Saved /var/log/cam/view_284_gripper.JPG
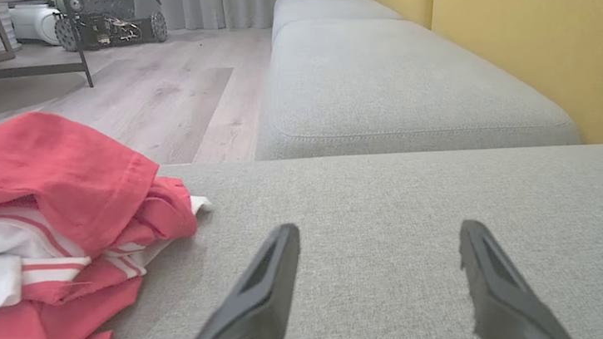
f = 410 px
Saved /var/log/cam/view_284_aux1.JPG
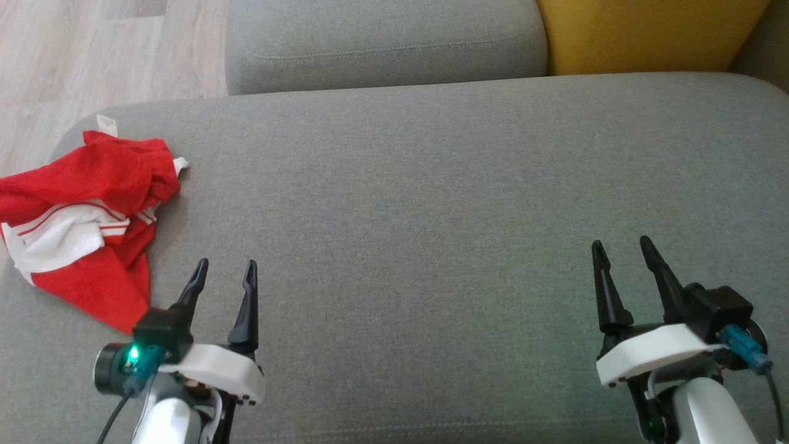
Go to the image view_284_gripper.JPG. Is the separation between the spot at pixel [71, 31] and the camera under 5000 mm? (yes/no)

yes

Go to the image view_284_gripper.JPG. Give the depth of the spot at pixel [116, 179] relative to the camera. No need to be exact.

about 279 mm

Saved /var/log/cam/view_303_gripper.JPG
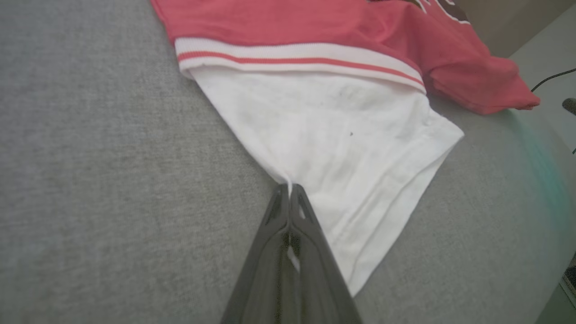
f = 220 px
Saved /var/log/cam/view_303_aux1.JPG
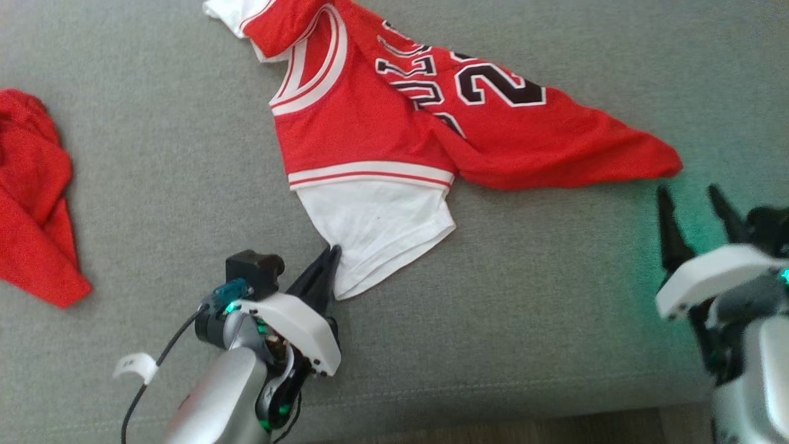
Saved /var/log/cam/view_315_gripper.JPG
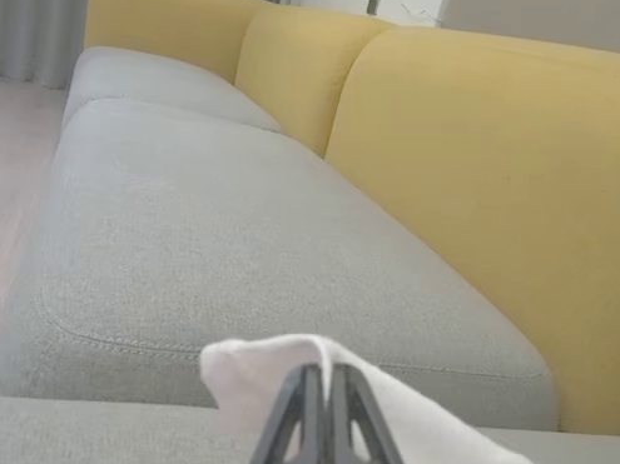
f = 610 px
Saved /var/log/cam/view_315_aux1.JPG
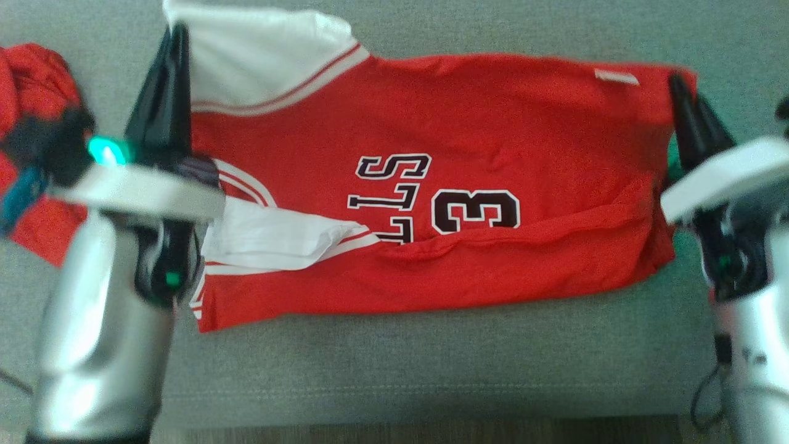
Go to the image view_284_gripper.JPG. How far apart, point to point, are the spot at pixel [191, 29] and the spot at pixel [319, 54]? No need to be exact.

about 2974 mm

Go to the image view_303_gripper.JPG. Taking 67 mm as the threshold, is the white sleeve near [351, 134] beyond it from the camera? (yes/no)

yes

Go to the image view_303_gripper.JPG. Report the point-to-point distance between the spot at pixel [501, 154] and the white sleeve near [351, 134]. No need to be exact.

about 194 mm

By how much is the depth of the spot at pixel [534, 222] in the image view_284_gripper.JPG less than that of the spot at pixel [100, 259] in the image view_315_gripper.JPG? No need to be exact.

270 mm

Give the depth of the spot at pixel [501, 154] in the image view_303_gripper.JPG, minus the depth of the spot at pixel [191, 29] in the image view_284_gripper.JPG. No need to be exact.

-3451 mm

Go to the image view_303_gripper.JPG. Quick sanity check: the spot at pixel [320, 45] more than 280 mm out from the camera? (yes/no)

no

